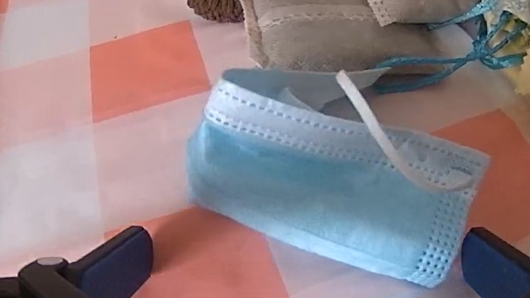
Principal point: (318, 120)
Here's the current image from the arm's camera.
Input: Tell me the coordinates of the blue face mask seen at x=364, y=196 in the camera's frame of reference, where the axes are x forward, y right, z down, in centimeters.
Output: (13.4, 1.6, 2.2)
